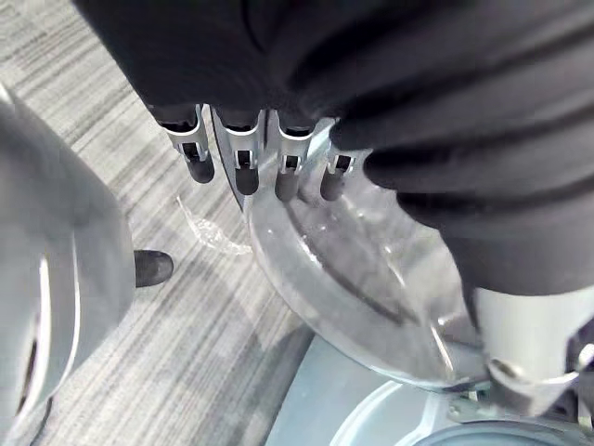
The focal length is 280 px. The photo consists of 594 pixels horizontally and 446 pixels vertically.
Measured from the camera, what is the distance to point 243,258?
62.8 centimetres

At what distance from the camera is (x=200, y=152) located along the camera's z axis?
14.2cm

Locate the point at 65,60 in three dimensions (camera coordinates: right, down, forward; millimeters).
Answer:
(-457, -332, 538)

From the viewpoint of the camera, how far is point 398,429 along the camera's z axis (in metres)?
0.350

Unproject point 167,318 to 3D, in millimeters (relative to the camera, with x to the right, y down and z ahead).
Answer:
(-258, 161, 538)

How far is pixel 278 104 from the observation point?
0.063 metres

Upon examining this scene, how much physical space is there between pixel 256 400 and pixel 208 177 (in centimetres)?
56.0

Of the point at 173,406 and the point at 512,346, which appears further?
the point at 173,406

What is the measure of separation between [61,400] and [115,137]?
1.537 ft

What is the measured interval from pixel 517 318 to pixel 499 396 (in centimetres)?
7.1

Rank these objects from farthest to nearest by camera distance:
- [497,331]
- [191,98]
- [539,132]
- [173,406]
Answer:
[173,406] > [497,331] > [191,98] > [539,132]

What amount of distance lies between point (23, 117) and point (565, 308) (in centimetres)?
30.6

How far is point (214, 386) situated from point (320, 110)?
0.617 m

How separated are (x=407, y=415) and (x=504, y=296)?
33.1 cm

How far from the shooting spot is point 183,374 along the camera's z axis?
532mm

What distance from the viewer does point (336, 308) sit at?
245 millimetres

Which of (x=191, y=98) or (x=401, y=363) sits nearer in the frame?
(x=191, y=98)

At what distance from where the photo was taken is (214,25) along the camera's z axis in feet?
0.154

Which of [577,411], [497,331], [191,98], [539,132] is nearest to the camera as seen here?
[539,132]

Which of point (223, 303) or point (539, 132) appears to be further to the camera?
point (223, 303)

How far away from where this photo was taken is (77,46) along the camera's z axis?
0.552 metres

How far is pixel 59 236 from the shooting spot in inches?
7.54

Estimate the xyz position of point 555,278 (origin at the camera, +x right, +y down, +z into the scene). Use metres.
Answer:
(0.075, 0.013, 0.083)
